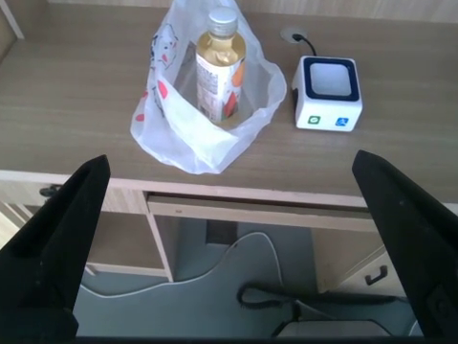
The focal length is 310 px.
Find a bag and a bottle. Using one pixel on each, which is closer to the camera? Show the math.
Bag: at (174, 132), depth ≈ 46.4 cm
Bottle: at (221, 45), depth ≈ 41.1 cm
Compare the depths: 41.1 < 46.4
Closer to the camera: bottle
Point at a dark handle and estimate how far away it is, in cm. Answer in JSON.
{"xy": [371, 281], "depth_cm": 79.5}
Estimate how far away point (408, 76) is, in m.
0.611
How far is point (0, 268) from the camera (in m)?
0.074
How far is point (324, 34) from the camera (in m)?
0.678
